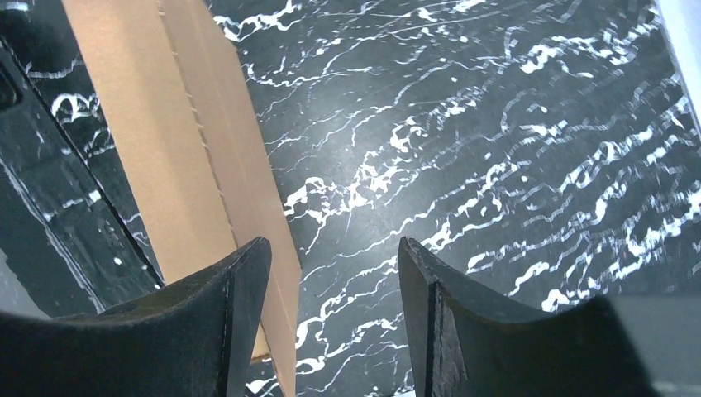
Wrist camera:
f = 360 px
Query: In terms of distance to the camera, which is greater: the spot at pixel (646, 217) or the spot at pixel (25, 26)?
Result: the spot at pixel (646, 217)
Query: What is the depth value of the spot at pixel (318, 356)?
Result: 0.441 m
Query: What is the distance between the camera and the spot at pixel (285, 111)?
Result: 0.405 m
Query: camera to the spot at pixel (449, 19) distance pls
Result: 0.421 m
